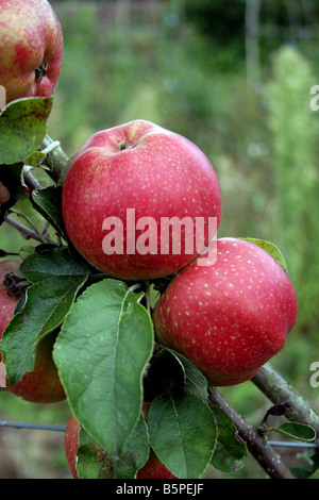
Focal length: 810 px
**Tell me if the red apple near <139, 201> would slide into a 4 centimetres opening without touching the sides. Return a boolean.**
False

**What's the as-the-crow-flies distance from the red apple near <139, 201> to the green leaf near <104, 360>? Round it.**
8 centimetres.

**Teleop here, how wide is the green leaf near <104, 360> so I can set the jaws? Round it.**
4 centimetres.

